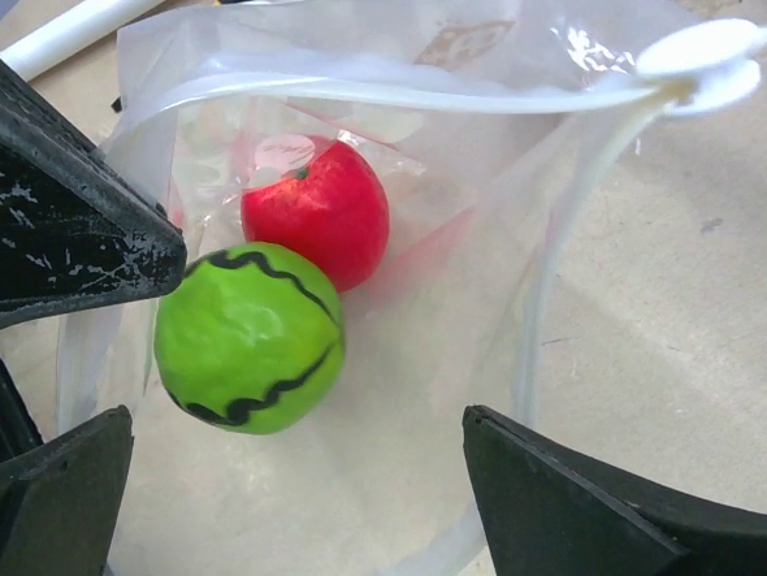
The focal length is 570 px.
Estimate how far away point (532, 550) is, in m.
0.102
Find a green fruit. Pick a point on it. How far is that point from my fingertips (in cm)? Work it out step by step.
Where the fingertips would meet: at (296, 417), depth ≈ 14.8 cm
Green fruit: at (250, 321), depth ≈ 19.5 cm
Ahead = object depth - fingertip depth = 19.5 - 14.8 = 4.7 cm
Right of the fingertips ≈ -1.7 cm
Down from the fingertips ≈ -2.5 cm
Distance = sqrt(ahead^2 + right^2 + down^2) = sqrt(4.7^2 + (-1.7)^2 + (-2.5)^2) = 5.6 cm
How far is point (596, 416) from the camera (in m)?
0.272
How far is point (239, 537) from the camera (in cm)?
31.6
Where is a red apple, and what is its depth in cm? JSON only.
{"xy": [319, 212], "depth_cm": 23.9}
